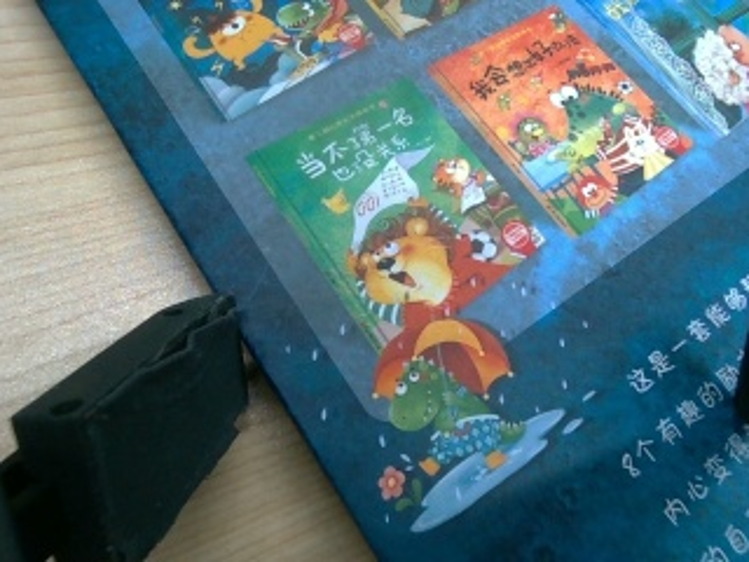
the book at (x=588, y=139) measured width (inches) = 1.8
